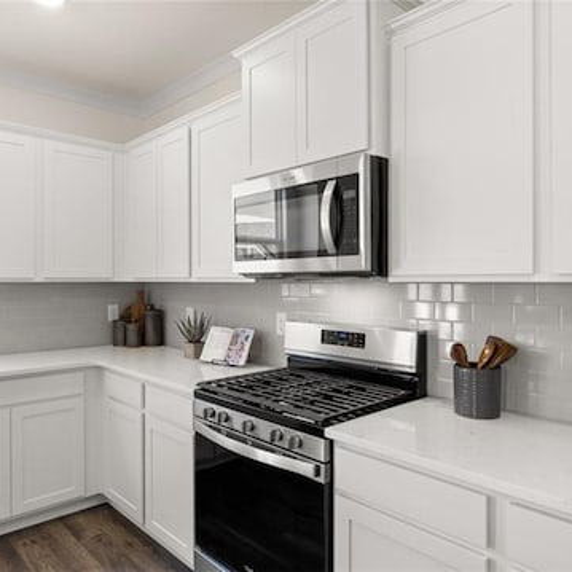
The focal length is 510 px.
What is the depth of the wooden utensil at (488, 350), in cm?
177.1
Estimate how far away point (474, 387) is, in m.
1.747
